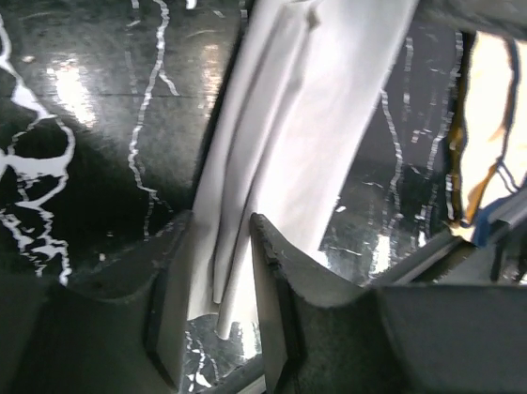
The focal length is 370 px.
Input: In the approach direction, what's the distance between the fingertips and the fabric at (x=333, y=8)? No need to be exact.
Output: 78 mm
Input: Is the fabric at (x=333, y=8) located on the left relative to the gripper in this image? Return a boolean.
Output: false
